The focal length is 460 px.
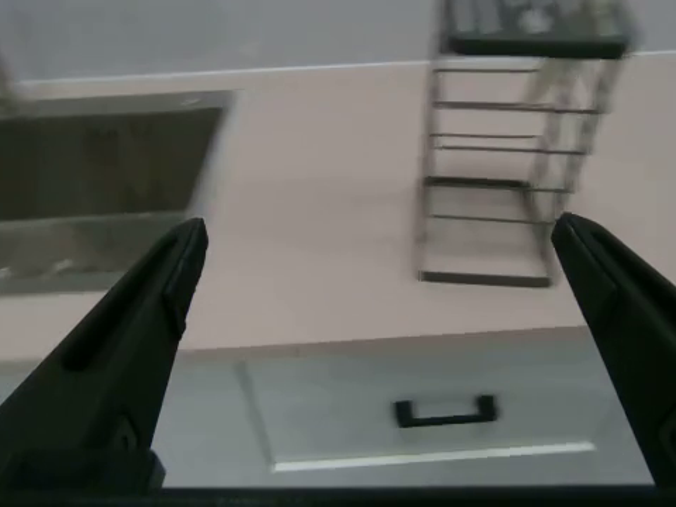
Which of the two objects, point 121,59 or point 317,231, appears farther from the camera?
point 121,59

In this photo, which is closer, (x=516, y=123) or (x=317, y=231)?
(x=317, y=231)

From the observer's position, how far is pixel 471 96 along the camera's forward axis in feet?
2.346

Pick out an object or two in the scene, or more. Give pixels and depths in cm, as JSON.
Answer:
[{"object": "drawer handle", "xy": [445, 420], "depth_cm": 44.0}]

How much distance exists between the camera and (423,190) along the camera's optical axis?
1.640 feet

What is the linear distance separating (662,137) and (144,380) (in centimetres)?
71.6

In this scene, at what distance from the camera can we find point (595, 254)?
10.6cm

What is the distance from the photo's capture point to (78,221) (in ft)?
2.536

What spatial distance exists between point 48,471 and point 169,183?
0.734 metres

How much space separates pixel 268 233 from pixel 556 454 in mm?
422

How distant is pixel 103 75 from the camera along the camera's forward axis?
31.56 inches

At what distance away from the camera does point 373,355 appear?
361 mm

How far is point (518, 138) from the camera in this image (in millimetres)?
602

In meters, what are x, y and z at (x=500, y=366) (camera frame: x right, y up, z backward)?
(0.150, -0.105, -0.417)

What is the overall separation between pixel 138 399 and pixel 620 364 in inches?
3.81

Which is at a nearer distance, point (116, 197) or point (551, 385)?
point (551, 385)

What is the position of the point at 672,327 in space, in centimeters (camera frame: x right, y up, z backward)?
(6.3, -1.4, -8.4)

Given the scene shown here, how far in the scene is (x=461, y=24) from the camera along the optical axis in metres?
0.291
